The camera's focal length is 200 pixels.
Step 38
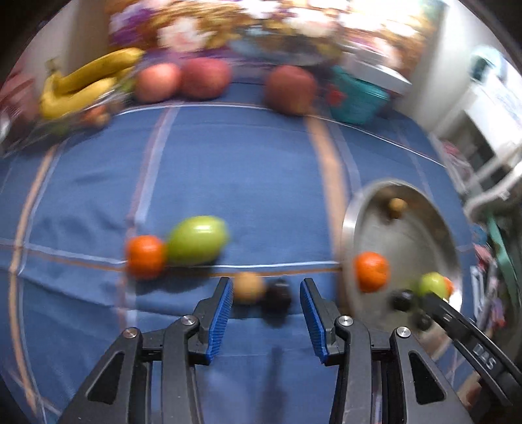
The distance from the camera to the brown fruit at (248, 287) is 14.8 cm.
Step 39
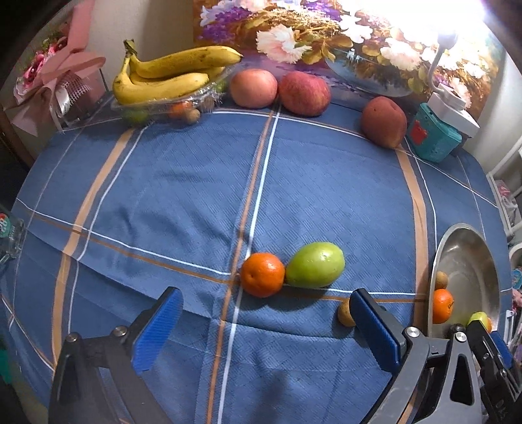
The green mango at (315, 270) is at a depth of 14.4 cm.
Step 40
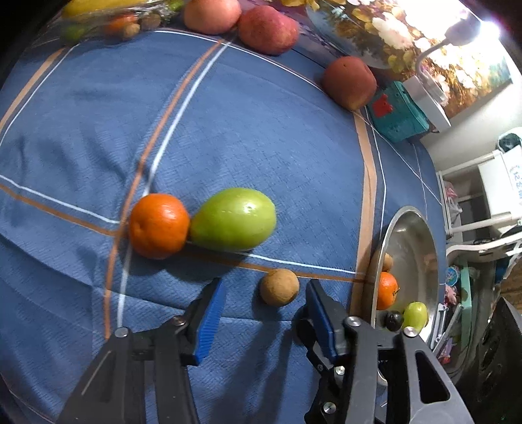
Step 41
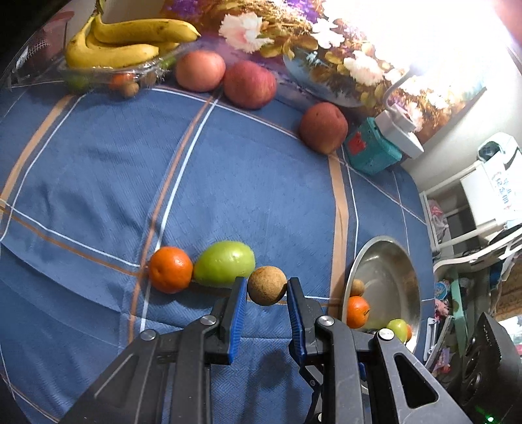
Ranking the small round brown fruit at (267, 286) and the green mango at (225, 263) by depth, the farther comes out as the green mango.
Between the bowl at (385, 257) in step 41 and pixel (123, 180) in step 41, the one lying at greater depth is the bowl at (385, 257) in step 41.
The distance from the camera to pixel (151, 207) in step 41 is 16.0 cm.
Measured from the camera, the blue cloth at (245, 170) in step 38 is 20.4 cm away.
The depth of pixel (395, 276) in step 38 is 19.9 cm.
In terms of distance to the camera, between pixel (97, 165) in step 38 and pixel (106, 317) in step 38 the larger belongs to pixel (97, 165) in step 38.
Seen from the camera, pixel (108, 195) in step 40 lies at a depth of 9.9 cm.
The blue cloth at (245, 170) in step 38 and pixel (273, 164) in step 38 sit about 3.3 cm from each other.
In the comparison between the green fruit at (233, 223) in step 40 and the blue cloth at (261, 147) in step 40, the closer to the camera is the green fruit.
